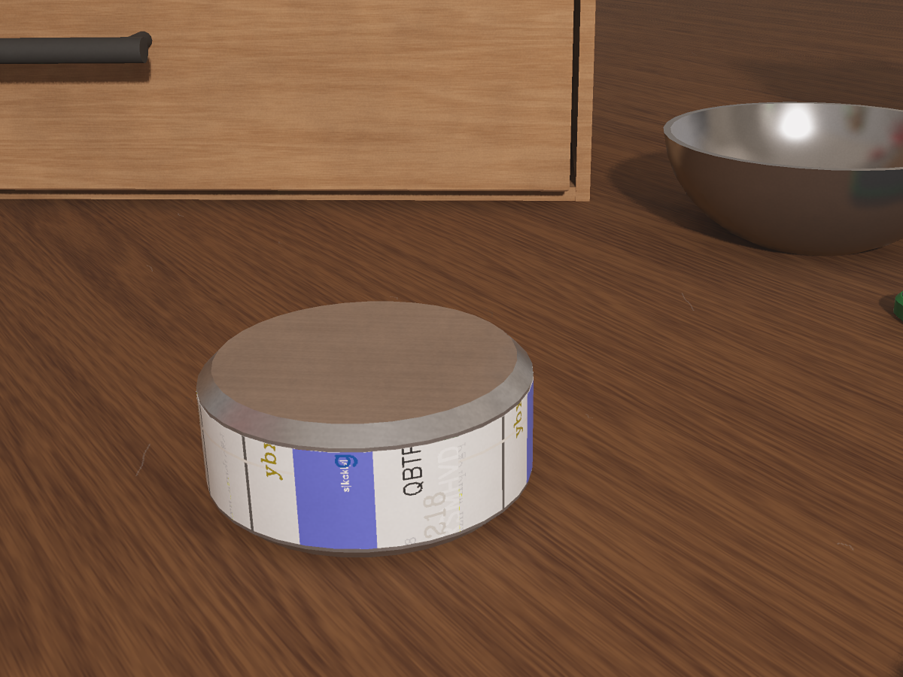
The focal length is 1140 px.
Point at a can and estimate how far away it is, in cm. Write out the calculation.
Position in the image: (366, 427)
Edge pixels: (200, 429), (532, 429)
Apparent size = 532 - 200 = 332 px
Real size ~ 8.1 cm
Distance = focal length * real size / apparent size = 1140 * 8.1 / 332 = 27.8 cm
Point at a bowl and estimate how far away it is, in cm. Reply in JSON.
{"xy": [793, 192], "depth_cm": 42.4}
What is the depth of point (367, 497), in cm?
25.7
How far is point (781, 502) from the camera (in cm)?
28.8
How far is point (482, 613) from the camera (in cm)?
24.7
